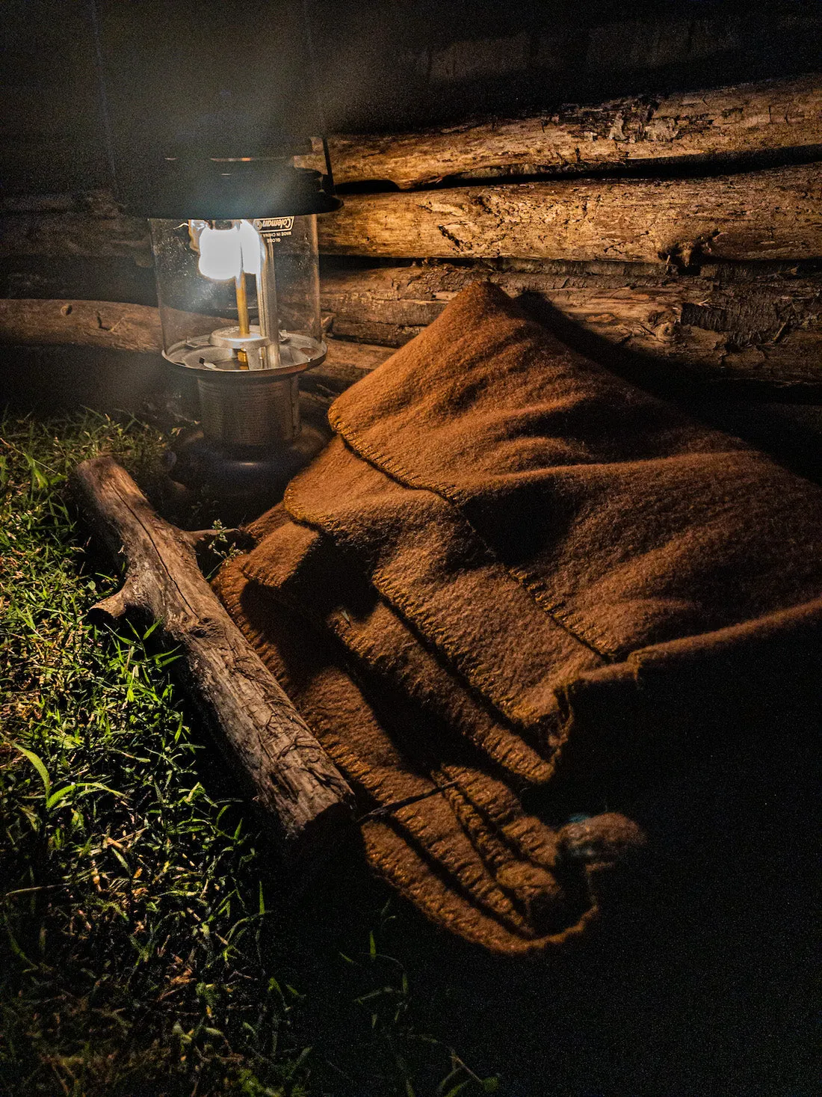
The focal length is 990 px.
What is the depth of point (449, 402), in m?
0.794
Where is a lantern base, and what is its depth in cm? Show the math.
Location: (240, 469)
Endpoints: (168, 473), (319, 451)
Apparent span = √((319 − 168)² + (473 − 451)²) = 153 px
Actual span ≈ 14.4 cm
Depth = focal length × actual span / apparent span = 990 × 14.4 / 153 = 93.2 cm
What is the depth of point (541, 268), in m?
0.888
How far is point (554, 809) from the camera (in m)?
0.605
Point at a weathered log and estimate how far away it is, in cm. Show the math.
Location: (217, 667)
Endpoints: (89, 463), (332, 848)
Apparent span = √((332 − 89)² + (848 − 463)²) = 455 px
Actual span ≈ 33.0 cm
Depth = focal length × actual span / apparent span = 990 × 33.0 / 455 = 71.8 cm
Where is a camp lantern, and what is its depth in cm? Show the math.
Location: (242, 310)
Endpoints: (242, 159), (242, 491)
Apparent span = 491 − 159 = 332 px
Actual span ≈ 31.2 cm
Depth = focal length × actual span / apparent span = 990 × 31.2 / 332 = 93.0 cm
